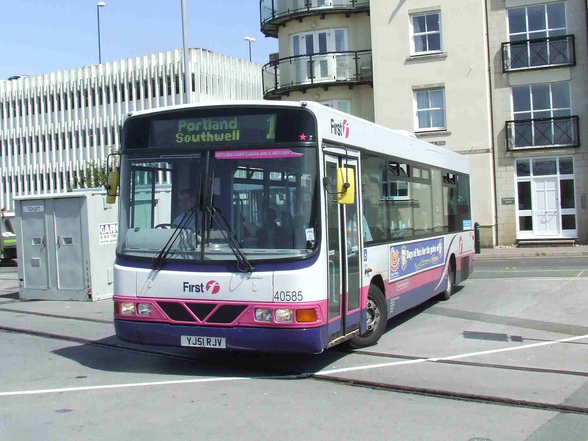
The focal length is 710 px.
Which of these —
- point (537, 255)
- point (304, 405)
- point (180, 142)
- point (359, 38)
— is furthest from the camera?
point (359, 38)

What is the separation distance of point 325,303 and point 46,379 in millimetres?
3276

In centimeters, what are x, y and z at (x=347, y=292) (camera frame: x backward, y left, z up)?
(-832, -63, -85)

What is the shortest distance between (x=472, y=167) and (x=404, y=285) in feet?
67.4

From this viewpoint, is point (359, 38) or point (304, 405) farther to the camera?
point (359, 38)

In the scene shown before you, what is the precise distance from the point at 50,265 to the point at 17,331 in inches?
204

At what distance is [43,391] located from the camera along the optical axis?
7.36m

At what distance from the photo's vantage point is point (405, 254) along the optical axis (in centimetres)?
1084

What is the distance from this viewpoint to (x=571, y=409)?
6433mm

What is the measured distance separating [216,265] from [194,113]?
1.78 meters

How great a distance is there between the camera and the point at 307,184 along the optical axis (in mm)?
7583

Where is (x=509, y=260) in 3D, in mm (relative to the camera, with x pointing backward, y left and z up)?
(-24533, -7454, -1387)

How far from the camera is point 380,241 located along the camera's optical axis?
9.70m

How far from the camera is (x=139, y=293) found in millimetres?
7946

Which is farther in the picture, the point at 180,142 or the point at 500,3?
the point at 500,3

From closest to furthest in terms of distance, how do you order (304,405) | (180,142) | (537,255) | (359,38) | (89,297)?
(304,405) → (180,142) → (89,297) → (537,255) → (359,38)

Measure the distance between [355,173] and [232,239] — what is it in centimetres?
213

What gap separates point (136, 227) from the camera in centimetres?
812

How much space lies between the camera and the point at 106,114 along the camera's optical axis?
240 feet

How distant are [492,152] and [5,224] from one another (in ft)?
79.7

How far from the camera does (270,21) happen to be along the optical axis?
114ft

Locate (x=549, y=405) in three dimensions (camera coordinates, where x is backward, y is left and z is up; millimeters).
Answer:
(-6573, -2363, -1713)
